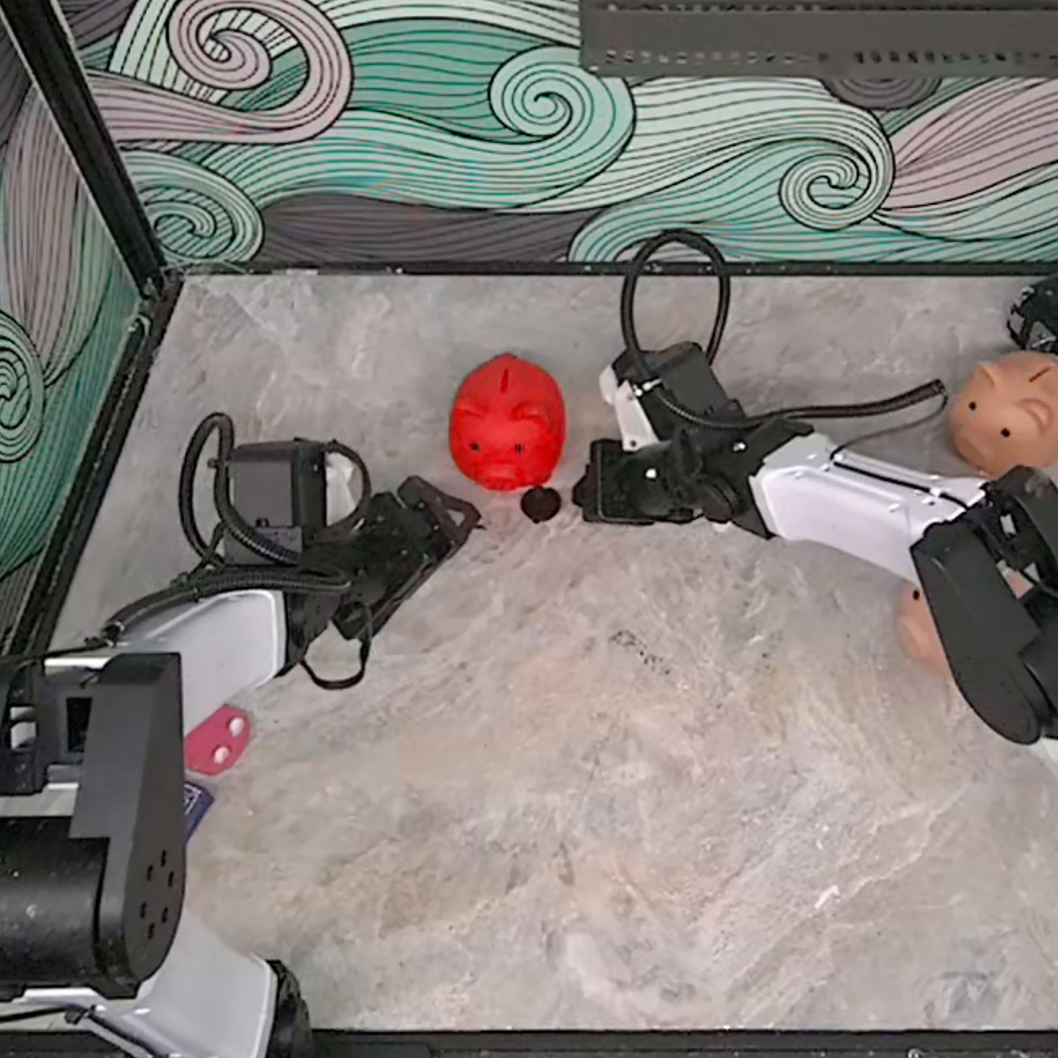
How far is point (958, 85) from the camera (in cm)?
111.8
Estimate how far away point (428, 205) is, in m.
1.243
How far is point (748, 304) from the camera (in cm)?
121.8
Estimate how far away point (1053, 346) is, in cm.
111.5
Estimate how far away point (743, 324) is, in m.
1.194
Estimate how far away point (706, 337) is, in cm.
118.5
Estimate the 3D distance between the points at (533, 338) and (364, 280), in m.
0.201
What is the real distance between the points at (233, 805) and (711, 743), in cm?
36.0
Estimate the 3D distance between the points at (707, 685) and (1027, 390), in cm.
36.9
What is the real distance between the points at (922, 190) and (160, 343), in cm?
78.6
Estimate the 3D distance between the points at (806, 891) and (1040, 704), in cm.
30.7
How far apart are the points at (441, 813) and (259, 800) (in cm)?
13.7
